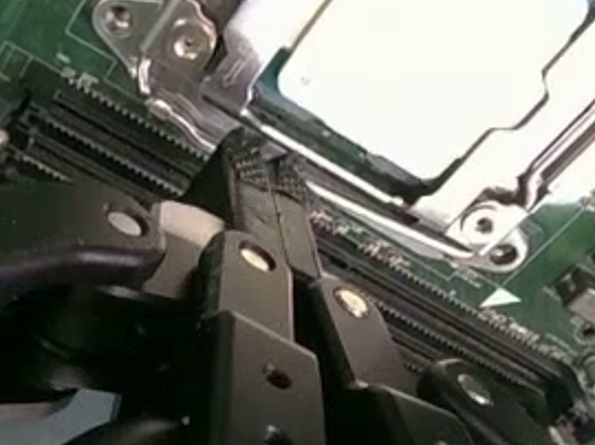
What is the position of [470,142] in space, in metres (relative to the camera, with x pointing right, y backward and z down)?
(0.032, -0.168, -0.015)

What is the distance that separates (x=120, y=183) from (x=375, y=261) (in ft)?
0.186

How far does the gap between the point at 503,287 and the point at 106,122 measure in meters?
0.093

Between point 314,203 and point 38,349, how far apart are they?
0.086m

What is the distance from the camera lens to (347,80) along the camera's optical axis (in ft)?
0.519

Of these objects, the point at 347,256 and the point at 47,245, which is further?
the point at 347,256

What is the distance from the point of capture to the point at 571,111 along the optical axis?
0.167 meters

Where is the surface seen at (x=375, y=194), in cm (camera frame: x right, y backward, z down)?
(1.5, -17.7, -0.5)

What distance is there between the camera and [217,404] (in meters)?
0.082

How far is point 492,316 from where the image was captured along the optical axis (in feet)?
0.660

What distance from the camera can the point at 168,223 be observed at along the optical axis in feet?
0.407

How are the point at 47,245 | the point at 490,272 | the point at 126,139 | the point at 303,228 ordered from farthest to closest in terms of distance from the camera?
the point at 490,272 > the point at 126,139 > the point at 303,228 > the point at 47,245

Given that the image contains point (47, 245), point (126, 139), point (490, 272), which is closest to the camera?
point (47, 245)

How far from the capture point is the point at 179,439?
0.085 meters

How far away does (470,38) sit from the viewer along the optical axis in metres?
0.156

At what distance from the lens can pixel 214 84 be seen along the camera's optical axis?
15.9 centimetres

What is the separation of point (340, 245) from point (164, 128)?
4.5cm

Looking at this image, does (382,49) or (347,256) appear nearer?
(382,49)

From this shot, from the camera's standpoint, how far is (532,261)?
0.635ft

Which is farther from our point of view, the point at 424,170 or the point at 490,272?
the point at 490,272

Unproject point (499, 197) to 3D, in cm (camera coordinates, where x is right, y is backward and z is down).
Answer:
(3.9, -17.9, -0.5)

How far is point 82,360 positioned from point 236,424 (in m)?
0.033

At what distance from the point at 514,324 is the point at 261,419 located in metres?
0.130
